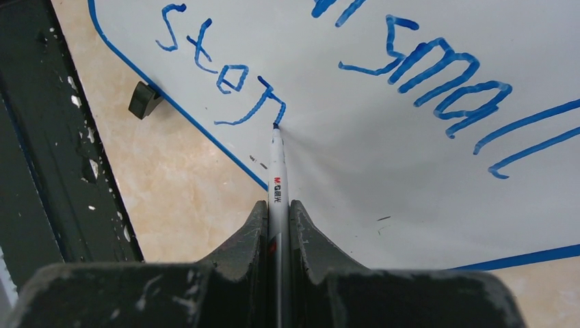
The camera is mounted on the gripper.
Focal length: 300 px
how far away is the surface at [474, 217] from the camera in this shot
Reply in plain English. The surface at [474, 217] sits 14.5 cm from the camera.
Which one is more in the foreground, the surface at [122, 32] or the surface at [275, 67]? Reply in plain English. In the depth comparison of the surface at [122, 32] and the surface at [275, 67], the closer one is the surface at [275, 67].
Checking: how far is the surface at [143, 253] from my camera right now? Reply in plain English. Judging by eye, the surface at [143, 253] is 26.7 cm from the camera.
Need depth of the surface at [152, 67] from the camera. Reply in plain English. Judging by eye, the surface at [152, 67] is 21.2 cm from the camera.
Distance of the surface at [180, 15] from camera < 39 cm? yes
